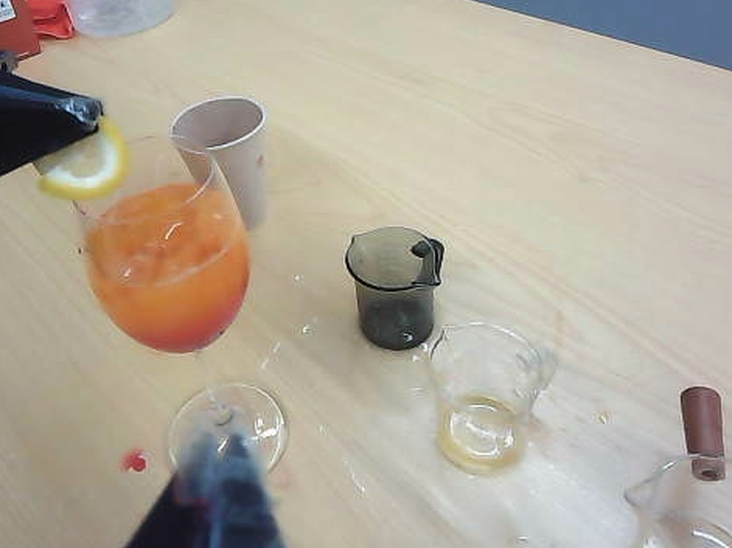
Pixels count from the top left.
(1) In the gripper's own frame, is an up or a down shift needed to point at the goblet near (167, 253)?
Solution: down
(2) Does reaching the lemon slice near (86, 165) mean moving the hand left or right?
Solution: left
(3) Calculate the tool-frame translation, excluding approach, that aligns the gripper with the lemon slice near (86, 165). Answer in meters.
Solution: 0.089 m left, 0.085 m down
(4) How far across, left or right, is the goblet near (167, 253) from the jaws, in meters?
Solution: 0.049 m left
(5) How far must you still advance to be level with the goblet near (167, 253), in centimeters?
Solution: approximately 18.6 cm
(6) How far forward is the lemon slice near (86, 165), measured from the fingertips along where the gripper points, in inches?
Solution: approximately 8.5 in
